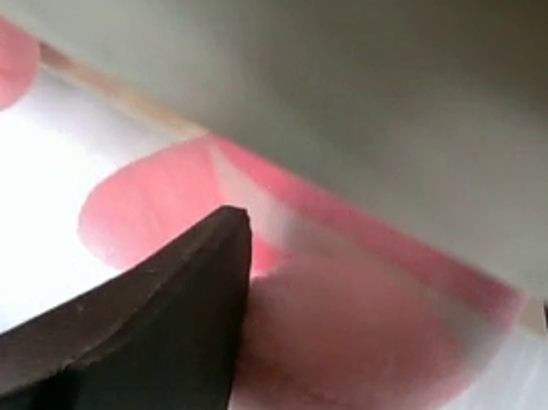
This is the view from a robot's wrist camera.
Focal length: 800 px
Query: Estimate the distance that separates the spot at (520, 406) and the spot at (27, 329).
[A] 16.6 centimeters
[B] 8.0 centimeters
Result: A
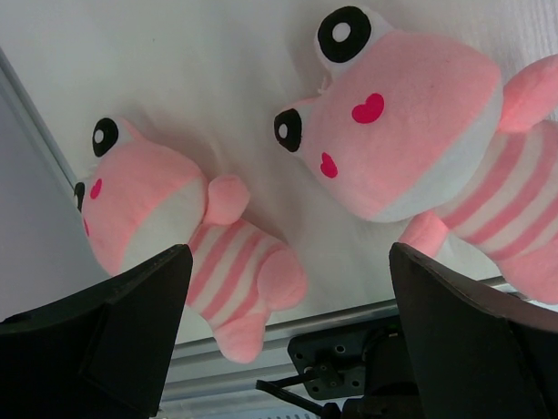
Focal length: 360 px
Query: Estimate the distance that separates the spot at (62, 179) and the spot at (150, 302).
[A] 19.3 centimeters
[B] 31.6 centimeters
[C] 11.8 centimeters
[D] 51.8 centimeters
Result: B
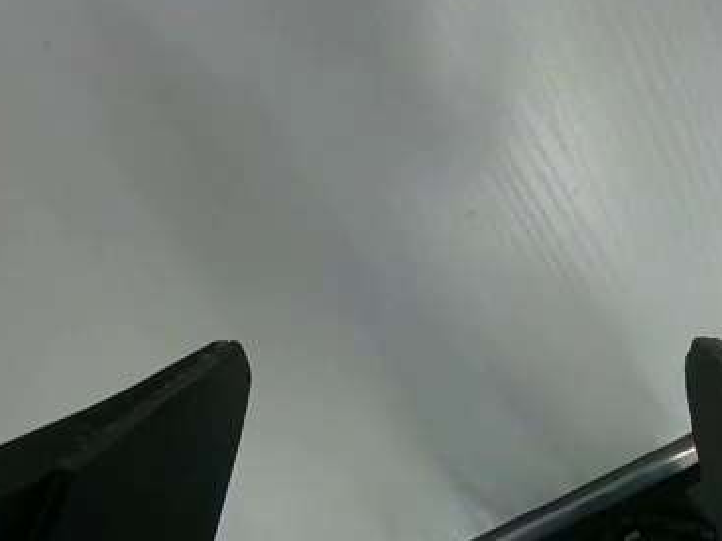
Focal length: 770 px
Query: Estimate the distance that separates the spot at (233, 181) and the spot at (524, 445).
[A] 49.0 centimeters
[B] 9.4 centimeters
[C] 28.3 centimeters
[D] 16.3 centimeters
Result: D
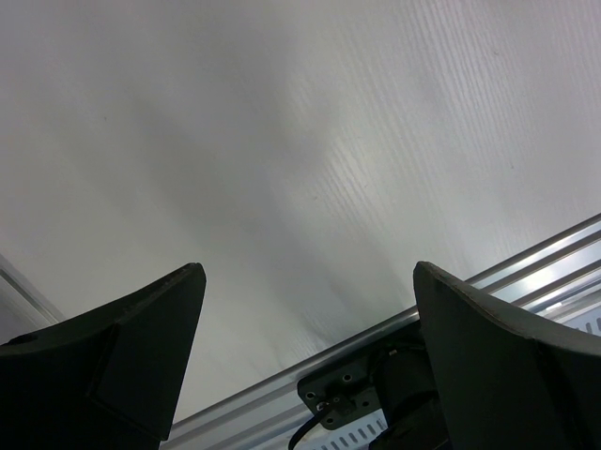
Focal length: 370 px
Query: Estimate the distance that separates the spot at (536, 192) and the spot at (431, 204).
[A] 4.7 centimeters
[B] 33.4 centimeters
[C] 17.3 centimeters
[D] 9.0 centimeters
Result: D
